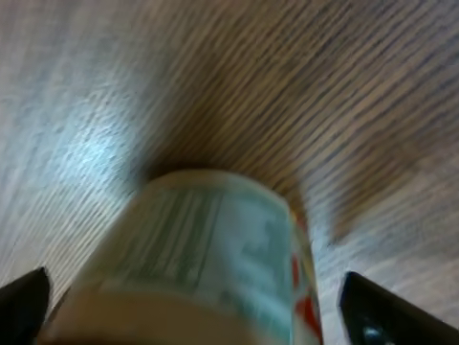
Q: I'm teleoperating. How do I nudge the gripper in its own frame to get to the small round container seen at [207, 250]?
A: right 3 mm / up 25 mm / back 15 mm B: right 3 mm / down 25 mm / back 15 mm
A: A: right 3 mm / up 25 mm / back 15 mm
